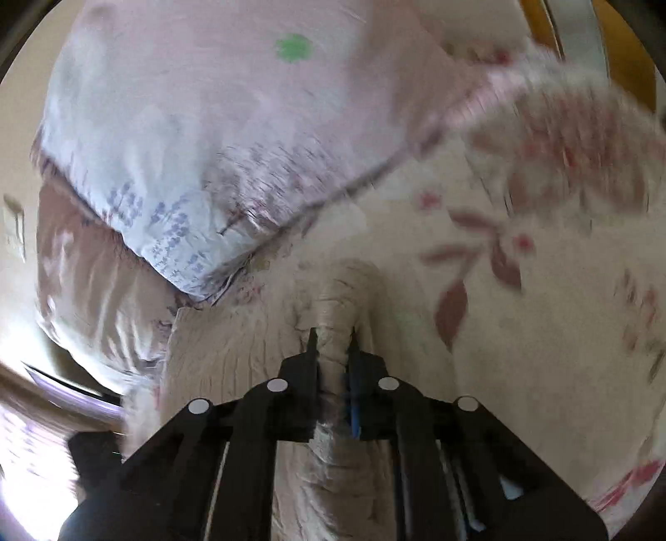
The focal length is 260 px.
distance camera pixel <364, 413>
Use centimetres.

7.2

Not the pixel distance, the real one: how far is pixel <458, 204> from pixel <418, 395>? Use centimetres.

13.0

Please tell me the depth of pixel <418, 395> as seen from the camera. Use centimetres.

7.3

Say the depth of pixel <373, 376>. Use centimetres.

8.7

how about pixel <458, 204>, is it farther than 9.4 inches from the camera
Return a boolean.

False

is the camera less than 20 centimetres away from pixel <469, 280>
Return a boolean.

True

